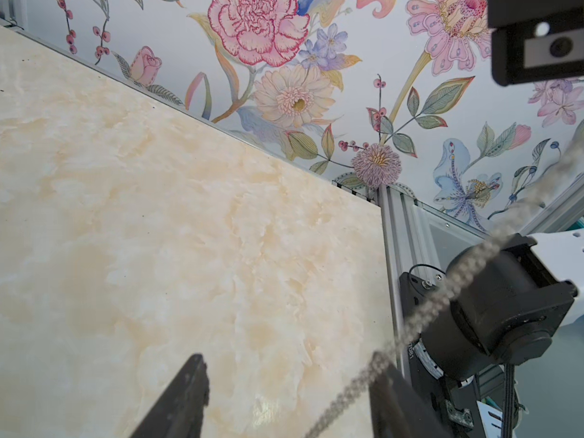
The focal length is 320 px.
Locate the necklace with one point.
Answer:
(451, 280)

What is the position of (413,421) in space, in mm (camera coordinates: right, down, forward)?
(26, 40, 72)

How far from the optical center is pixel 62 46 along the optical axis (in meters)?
0.567

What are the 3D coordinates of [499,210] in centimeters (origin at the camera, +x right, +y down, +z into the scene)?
(39.6, -1.7, 61.5)

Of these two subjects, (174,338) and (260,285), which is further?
(260,285)

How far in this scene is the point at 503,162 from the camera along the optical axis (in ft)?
1.831

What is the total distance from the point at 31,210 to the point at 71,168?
6.7 cm

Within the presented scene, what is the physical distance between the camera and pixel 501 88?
0.491 metres

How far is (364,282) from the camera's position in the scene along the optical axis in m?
0.415

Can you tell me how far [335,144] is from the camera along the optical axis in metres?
0.588

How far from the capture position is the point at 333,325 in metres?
0.350

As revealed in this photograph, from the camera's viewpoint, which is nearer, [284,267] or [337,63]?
[284,267]

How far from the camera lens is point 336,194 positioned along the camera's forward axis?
1.724ft

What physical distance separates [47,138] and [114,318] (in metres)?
0.231

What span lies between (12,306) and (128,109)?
30.1 cm

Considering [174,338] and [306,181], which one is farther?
[306,181]

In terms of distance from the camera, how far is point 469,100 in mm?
508

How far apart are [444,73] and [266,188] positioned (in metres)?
0.329
